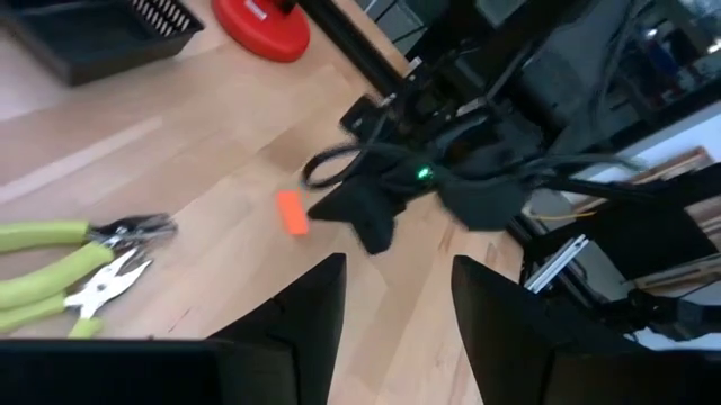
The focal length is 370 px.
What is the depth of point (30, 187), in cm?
28.5
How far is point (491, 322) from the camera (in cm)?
7.9
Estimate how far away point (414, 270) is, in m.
0.514
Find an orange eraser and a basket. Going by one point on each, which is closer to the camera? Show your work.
Orange eraser: at (294, 217), depth ≈ 42.9 cm
Basket: at (94, 38), depth ≈ 37.2 cm
Depths: 37.2 < 42.9
Closer: basket
